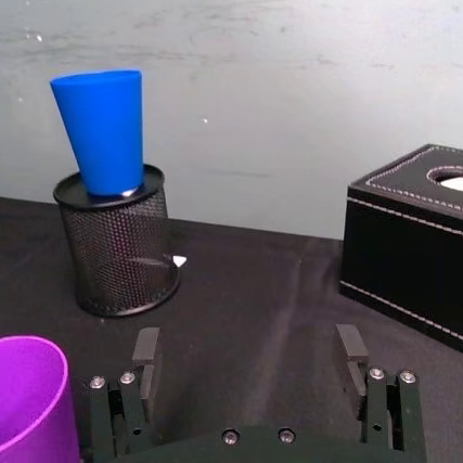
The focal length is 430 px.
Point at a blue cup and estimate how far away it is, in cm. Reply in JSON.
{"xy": [100, 104], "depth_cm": 27.6}
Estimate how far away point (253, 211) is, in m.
0.76
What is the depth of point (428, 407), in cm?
24.3
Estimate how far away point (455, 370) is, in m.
0.27
